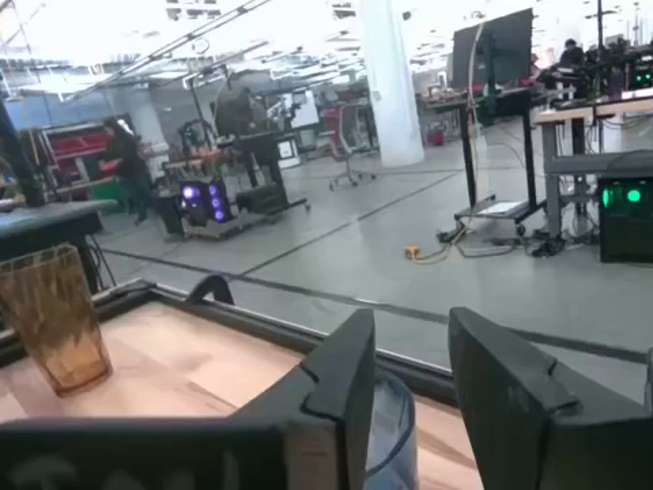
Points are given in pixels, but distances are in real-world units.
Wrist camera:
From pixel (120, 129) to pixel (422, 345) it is 3.98 meters.
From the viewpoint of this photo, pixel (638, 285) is 2.03 meters away.
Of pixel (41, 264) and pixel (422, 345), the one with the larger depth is pixel (422, 345).
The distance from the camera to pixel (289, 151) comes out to 5.11 meters.
